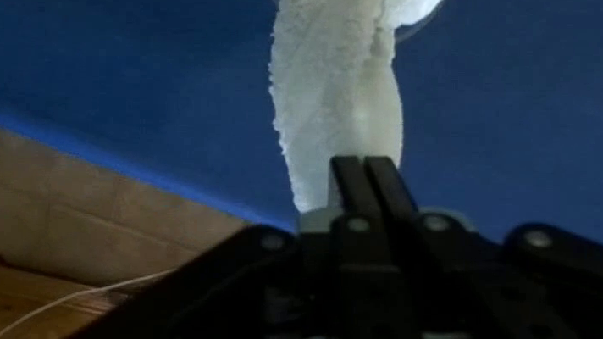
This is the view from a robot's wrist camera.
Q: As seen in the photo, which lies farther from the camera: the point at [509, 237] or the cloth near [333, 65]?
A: cloth near [333, 65]
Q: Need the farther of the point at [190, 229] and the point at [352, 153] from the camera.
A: point at [190, 229]
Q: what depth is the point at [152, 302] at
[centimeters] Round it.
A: 10
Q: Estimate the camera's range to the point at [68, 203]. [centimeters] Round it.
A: 146
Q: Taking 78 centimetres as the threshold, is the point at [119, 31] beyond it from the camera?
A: No
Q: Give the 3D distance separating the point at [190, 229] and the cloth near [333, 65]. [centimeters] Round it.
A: 135
